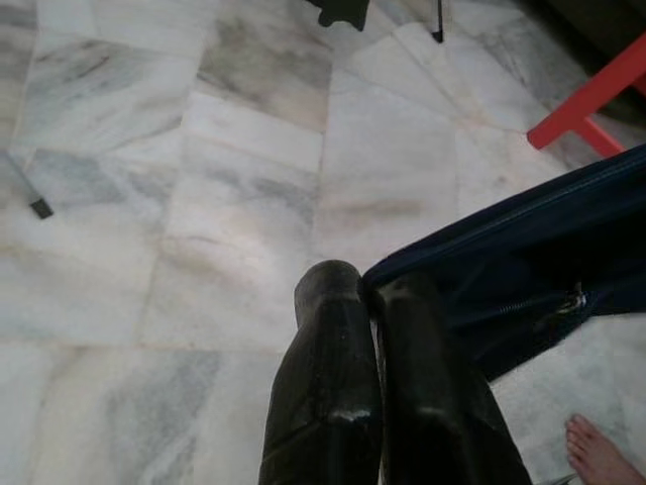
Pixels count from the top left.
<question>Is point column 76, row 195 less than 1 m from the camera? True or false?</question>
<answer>true</answer>
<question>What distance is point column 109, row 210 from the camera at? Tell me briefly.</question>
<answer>The estimated depth of point column 109, row 210 from the camera is 0.739 m.</answer>
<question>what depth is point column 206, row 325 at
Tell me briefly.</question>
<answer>Relative to the camera, point column 206, row 325 sits at a depth of 0.689 m.</answer>
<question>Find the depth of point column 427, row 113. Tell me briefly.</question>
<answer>Point column 427, row 113 lies at roughly 1.013 m from the camera.</answer>
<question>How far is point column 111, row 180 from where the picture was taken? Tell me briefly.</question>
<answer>Looking through the camera, point column 111, row 180 is about 0.767 m away.</answer>
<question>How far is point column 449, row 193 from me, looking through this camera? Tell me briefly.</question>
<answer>Point column 449, row 193 has a depth from the camera of 0.923 m.</answer>
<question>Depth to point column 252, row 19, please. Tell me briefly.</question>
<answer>Along the camera's viewing axis, point column 252, row 19 is 1.027 m out.</answer>
